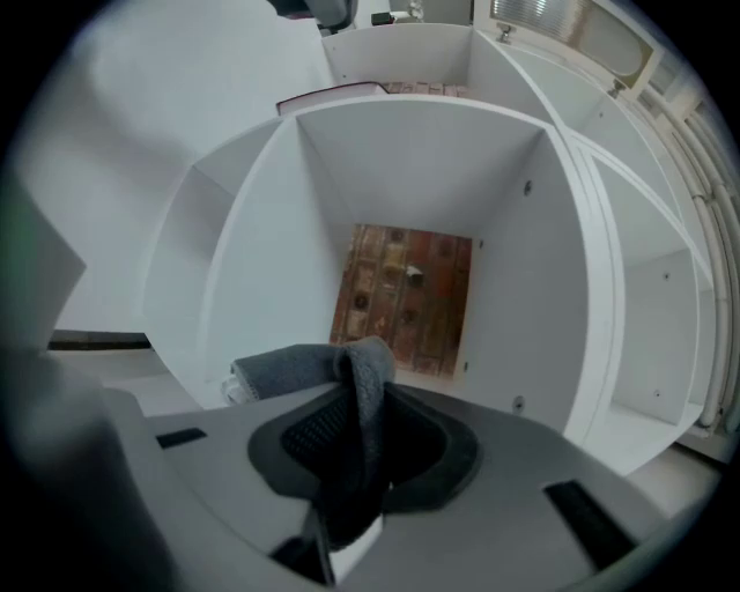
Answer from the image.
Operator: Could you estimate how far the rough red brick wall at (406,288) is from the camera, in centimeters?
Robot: That's 38.4 centimeters.
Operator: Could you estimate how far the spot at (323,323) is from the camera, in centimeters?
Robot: That's 29.5 centimeters.
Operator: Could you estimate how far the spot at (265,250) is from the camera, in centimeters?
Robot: That's 15.0 centimeters.
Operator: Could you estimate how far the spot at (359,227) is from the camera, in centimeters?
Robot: That's 42.9 centimeters.
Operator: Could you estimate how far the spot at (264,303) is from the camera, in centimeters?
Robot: That's 16.2 centimeters.
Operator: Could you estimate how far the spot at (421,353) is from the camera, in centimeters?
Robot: That's 35.9 centimeters.
